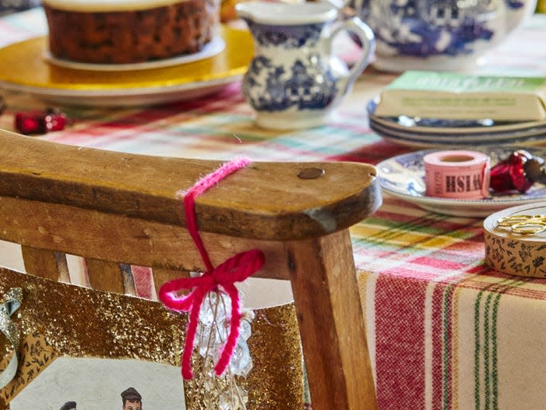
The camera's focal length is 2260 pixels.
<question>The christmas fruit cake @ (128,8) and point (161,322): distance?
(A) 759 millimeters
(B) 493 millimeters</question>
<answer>A</answer>
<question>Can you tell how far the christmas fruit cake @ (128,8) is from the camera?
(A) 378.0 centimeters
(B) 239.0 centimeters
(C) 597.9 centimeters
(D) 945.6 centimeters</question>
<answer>B</answer>
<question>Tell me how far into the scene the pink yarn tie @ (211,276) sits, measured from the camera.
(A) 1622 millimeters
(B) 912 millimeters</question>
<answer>A</answer>
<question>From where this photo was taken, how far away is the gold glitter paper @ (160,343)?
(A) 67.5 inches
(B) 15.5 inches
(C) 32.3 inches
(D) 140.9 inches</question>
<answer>A</answer>
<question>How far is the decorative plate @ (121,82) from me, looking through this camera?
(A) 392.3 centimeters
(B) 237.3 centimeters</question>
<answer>B</answer>
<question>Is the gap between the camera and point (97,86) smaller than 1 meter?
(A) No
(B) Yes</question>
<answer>A</answer>
